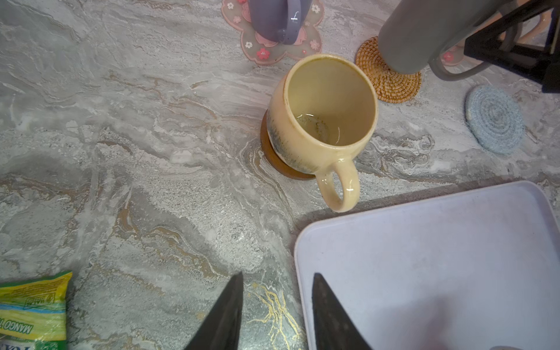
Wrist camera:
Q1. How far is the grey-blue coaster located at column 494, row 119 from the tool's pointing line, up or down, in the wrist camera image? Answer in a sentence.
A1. You need 17mm up.

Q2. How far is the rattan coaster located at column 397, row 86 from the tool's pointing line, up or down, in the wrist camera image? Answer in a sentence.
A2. You need 62mm up.

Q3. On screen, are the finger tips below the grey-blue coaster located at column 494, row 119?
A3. Yes.

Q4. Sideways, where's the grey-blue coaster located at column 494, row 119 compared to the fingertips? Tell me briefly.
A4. About 342mm right.

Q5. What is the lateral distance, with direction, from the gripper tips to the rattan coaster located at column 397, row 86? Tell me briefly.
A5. Around 180mm right.

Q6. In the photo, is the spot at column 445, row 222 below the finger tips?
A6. No.

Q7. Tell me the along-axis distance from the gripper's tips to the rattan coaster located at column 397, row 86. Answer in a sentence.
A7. The rattan coaster located at column 397, row 86 is 255mm ahead.

